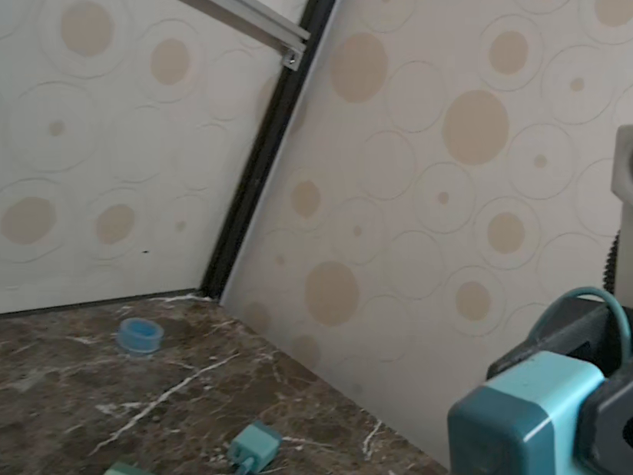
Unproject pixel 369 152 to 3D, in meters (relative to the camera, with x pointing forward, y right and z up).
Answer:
(0.854, 0.094, 0.128)

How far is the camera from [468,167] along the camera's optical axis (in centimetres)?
76.5

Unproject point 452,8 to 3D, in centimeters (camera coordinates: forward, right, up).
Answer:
(77.6, 21.1, 32.6)

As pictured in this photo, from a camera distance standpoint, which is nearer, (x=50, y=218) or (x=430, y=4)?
(x=50, y=218)

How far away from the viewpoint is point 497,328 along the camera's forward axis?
0.743 meters

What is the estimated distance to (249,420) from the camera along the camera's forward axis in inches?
26.31

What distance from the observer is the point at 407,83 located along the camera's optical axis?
0.817 metres

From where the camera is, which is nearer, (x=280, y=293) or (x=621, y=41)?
(x=621, y=41)

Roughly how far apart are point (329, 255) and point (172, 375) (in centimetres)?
30.9

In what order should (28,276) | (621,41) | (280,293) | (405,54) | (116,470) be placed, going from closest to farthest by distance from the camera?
(116,470)
(621,41)
(28,276)
(405,54)
(280,293)

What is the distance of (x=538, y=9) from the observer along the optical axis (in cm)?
70.6

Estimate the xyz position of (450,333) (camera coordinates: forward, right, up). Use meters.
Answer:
(0.783, 0.213, -0.142)

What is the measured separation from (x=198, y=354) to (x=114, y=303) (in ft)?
0.467

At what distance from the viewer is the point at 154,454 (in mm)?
569

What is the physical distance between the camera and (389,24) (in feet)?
2.729

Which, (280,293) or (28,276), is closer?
(28,276)

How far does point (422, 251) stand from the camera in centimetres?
80.7

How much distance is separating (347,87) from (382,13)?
0.121 m

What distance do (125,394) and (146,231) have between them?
278 mm

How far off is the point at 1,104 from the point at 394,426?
638 millimetres

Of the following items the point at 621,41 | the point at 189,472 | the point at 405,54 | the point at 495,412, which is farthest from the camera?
the point at 405,54

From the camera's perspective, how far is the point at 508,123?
732 mm

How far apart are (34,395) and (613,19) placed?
806mm
